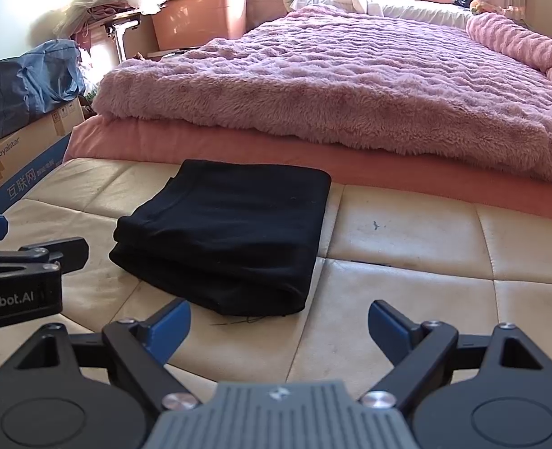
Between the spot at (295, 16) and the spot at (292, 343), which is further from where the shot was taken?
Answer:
the spot at (295, 16)
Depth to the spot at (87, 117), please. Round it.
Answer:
54 inches
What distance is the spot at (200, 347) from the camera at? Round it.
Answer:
12 inches
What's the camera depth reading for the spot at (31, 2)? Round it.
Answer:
38 inches
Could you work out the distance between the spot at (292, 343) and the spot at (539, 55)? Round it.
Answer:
59 inches
